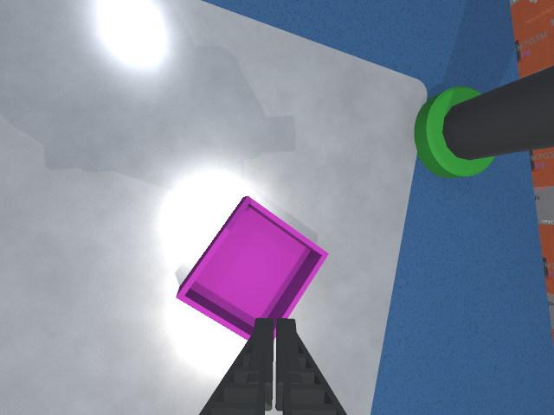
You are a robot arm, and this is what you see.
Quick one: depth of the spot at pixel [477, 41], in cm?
Maybe 31.9 centimetres.
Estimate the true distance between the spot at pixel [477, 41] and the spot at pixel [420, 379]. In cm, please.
Estimated: 36.6 centimetres.
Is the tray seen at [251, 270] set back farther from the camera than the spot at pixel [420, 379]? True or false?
False
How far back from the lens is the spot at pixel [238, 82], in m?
Roughly 0.255 metres.
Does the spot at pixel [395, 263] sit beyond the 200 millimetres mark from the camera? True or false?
True
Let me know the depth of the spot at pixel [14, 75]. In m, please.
That's 0.216 metres.
